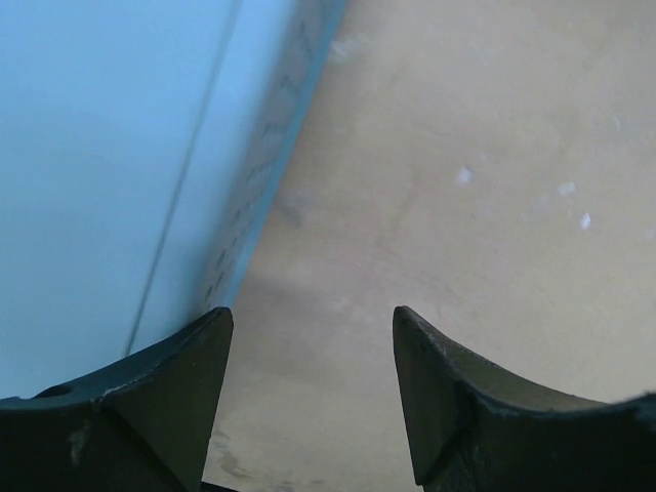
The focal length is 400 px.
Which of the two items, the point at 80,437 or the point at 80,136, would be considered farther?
the point at 80,136

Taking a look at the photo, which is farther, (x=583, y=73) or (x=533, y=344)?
(x=533, y=344)

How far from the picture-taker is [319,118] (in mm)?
183

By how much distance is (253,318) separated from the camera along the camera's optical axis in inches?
8.28

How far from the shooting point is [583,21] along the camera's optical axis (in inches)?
6.98

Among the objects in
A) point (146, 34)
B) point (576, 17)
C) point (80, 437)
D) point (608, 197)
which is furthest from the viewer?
point (608, 197)

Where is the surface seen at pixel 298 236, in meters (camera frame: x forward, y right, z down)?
(0.199, -0.017, -0.007)

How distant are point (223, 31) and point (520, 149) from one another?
150 millimetres

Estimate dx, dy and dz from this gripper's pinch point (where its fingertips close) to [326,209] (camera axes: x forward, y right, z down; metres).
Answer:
(0.047, 0.005, -0.044)

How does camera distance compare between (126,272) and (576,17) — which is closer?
(126,272)

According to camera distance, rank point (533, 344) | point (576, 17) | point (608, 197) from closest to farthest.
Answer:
point (576, 17)
point (608, 197)
point (533, 344)

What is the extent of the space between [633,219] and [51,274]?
10.09 inches

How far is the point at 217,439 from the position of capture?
9.12 inches

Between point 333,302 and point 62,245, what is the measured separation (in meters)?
0.130

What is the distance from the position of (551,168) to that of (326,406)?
0.576ft

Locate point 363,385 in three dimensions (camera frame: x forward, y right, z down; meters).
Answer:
(0.227, 0.017, 0.078)

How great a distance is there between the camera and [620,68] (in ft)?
0.604

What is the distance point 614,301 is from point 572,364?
4.3 centimetres

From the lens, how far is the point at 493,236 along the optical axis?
8.06 inches

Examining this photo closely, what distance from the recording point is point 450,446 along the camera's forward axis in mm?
82

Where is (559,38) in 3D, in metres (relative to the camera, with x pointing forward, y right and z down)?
(0.179, 0.103, -0.096)

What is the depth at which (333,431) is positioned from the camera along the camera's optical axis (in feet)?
0.771

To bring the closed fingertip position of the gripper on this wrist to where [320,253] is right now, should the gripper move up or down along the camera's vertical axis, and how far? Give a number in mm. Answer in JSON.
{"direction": "up", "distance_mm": 23}

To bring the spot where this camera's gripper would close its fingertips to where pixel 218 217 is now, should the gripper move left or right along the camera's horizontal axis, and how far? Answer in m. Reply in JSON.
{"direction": "left", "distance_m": 0.024}

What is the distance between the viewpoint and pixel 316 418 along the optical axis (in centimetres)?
23.2

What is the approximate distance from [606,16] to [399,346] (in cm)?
17.5

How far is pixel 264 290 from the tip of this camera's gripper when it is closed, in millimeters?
64
